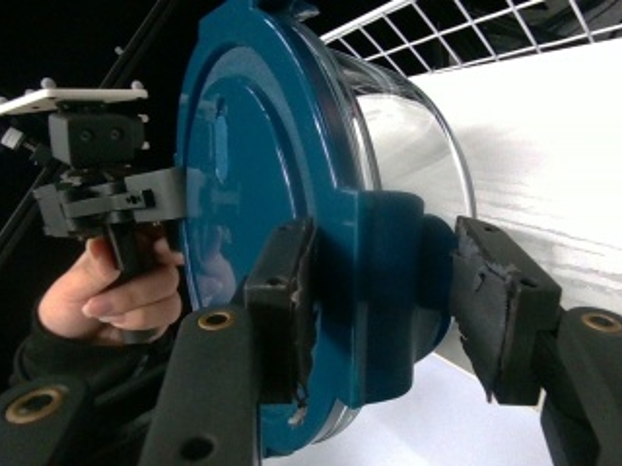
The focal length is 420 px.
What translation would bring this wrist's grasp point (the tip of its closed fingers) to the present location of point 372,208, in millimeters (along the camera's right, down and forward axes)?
(-3, -12, -18)

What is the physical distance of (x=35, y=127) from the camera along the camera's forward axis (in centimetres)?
101.6

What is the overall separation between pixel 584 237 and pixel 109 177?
35.1 centimetres

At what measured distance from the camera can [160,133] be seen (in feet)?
3.591

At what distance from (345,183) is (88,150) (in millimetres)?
229

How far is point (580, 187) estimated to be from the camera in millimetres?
352

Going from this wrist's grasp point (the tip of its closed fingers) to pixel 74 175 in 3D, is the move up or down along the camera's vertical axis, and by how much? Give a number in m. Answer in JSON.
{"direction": "up", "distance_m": 0.041}

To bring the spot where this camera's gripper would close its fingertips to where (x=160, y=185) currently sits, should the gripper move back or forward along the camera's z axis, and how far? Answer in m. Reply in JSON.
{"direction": "forward", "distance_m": 0.091}

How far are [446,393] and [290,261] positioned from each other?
343mm

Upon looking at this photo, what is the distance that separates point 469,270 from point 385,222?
2.1 centimetres

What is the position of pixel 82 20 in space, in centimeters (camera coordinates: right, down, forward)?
(-52.7, -49.3, 101.2)

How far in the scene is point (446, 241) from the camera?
0.112m

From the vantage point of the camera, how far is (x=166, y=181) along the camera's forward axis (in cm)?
20.0

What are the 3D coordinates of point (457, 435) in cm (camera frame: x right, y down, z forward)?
(12.2, 16.9, 34.1)

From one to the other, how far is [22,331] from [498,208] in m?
1.146

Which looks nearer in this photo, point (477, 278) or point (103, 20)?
point (477, 278)

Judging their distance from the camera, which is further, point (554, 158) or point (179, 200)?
point (554, 158)

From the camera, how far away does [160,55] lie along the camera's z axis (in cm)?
107.0

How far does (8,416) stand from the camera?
55 mm

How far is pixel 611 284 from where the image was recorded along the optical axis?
11.48 inches

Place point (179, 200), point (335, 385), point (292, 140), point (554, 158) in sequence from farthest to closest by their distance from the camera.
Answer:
1. point (554, 158)
2. point (179, 200)
3. point (292, 140)
4. point (335, 385)

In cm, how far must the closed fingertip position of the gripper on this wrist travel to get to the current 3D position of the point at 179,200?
12.3

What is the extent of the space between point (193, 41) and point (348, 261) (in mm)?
1158

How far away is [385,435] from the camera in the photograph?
1.297 ft

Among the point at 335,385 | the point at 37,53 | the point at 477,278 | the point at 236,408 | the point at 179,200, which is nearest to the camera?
the point at 236,408

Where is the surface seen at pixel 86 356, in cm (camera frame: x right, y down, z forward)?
(-16.2, 9.0, 31.7)

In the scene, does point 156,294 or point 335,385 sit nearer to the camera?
point 335,385
